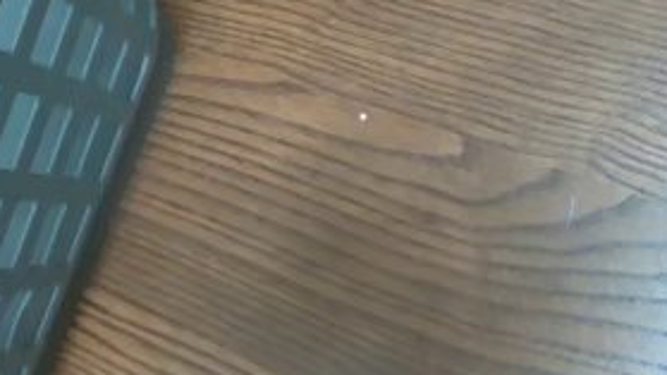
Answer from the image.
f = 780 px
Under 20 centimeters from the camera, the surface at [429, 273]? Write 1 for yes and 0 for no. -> 0
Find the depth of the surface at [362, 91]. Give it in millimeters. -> Roughly 342 millimeters.
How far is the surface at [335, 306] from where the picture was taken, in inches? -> Roughly 13.2 inches.
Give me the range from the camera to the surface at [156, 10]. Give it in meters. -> Roughly 0.333 meters.
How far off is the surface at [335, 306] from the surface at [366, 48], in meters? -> Roughly 0.113 meters.
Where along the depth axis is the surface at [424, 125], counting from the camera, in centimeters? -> Roughly 33.4 centimeters.
